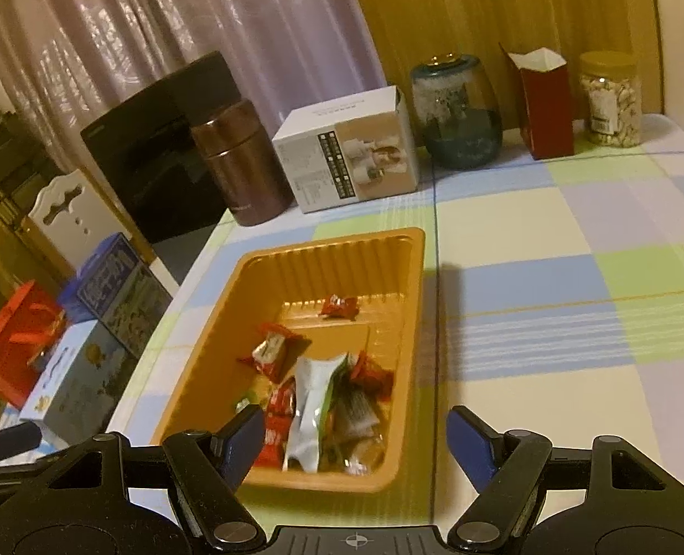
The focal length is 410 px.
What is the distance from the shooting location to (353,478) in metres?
0.229

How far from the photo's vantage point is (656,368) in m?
0.259

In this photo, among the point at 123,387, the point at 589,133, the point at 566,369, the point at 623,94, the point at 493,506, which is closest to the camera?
the point at 493,506

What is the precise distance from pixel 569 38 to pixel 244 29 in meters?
1.202

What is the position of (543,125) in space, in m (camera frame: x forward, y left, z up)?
(0.507, -0.280, 0.221)

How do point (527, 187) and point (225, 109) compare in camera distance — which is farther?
point (225, 109)

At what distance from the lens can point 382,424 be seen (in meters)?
0.316

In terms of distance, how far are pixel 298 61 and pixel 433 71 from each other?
108.5 centimetres

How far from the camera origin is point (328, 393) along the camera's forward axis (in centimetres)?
31.2

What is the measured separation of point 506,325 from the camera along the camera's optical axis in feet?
1.165

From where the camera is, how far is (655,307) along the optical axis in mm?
301

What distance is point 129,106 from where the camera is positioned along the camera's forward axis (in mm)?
770

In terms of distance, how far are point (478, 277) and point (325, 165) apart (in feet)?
0.934

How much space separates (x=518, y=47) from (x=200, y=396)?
26.20 inches

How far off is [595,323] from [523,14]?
0.505 meters

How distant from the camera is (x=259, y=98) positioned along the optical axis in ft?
4.949

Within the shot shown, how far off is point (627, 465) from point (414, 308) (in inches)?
10.25

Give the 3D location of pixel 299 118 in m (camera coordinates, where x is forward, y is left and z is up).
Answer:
(0.609, 0.067, 0.249)

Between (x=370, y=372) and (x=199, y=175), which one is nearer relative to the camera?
(x=370, y=372)

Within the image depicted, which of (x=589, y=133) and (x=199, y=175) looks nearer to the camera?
(x=589, y=133)

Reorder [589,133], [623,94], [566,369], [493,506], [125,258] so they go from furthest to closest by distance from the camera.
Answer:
[125,258], [589,133], [623,94], [566,369], [493,506]

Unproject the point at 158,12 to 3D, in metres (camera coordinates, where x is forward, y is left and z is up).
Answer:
(1.259, 0.717, 1.051)

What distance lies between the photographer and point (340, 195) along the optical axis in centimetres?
61.0
